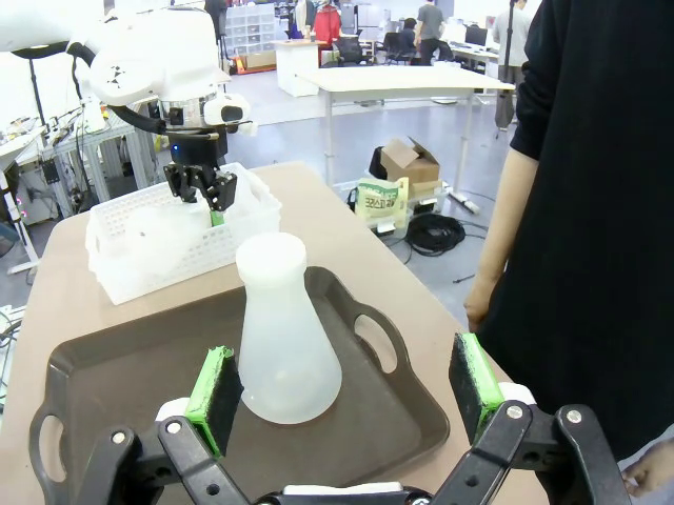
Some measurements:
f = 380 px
Which one is farther, camera-wise: the dark brown tray @ <126, 368> or the spot at pixel <249, 237>?
=> The spot at pixel <249, 237>.
Say which is more distant from the camera: the spot at pixel <440, 411> or the spot at pixel <118, 168>.
=> The spot at pixel <118, 168>.
what depth is the spot at pixel <438, 294> at
Answer in m.
=> Roughly 1.798 metres.
What is the depth value of the spot at pixel <175, 241>? Answer in m.
=> Roughly 0.489 metres.
Depth reading at the spot at pixel <36, 291>? Answer in m.
=> Roughly 0.502 metres.
What's the length of the vector from the dark brown tray @ <126, 368> to the spot at pixel <36, 291>? Answer in m.
=> Roughly 0.294 metres.
What's the distance to the spot at pixel <311, 95> from the camera position? Answer in m.
=> Roughly 5.077 metres.
Roughly how far is the spot at pixel <438, 294> from the spot at pixel <175, 241> in the actual scene? Answer in m.
=> Roughly 1.499 metres.
